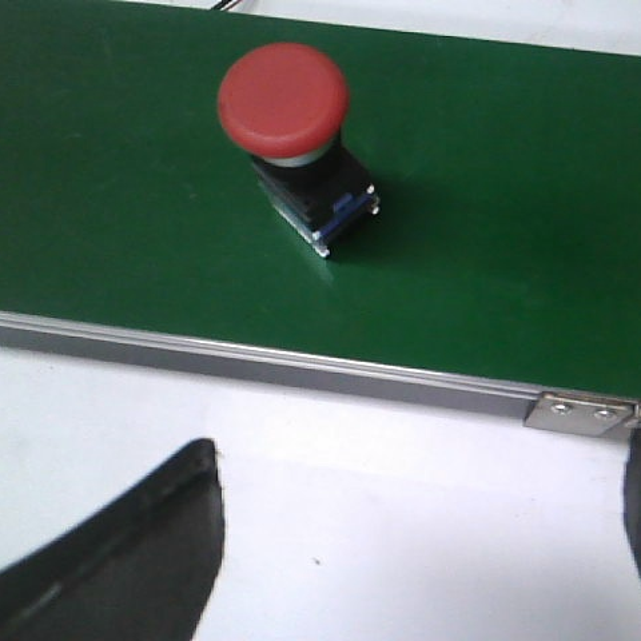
How wide is the red button seen at (283, 94), for grasping purposes (millimeters)? Digits only. 37
